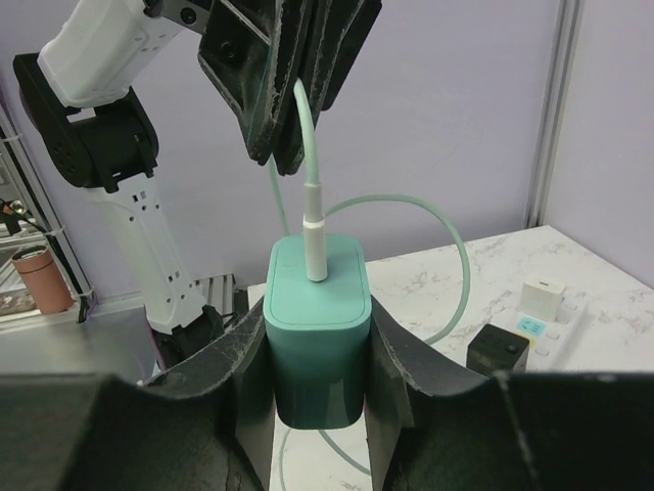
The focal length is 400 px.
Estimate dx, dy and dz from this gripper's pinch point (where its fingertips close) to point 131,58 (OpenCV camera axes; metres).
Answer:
(-0.160, -0.177, 0.181)

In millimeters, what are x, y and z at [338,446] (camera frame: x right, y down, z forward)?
(17, 252, 502)

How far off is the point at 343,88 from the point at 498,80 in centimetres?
31.7

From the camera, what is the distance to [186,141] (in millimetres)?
733

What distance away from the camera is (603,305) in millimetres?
673

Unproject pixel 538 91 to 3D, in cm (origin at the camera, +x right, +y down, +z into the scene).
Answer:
(44.1, -32.1, 82.1)

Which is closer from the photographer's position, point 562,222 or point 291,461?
point 291,461

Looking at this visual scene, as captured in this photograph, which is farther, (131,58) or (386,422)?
(131,58)

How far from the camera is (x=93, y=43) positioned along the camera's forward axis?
0.321 m

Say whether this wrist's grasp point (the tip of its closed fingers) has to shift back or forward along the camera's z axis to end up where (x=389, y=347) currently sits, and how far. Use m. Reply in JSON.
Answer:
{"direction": "back", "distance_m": 0.056}

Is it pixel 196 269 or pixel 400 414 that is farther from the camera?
pixel 196 269

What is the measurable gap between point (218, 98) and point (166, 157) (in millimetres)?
146

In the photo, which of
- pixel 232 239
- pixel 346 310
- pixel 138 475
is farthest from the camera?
pixel 232 239

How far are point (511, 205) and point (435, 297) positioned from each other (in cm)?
36.7

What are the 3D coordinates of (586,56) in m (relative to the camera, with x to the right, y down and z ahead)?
(0.489, -0.356, 0.742)

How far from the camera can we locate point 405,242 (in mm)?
936

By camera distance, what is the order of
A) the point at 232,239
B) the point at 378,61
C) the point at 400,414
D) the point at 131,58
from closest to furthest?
the point at 400,414
the point at 131,58
the point at 378,61
the point at 232,239

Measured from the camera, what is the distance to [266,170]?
788mm

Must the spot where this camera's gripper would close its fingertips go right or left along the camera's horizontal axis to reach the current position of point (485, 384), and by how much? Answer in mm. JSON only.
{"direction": "right", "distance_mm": 18}

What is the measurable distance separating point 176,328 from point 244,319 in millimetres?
421

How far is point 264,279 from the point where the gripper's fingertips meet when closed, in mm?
773

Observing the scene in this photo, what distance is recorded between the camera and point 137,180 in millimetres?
440

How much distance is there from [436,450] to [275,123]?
8.6cm

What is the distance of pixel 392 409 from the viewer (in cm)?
7.9

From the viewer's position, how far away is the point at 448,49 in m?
0.745

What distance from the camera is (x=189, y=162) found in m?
0.751

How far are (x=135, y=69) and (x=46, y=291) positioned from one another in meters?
0.632
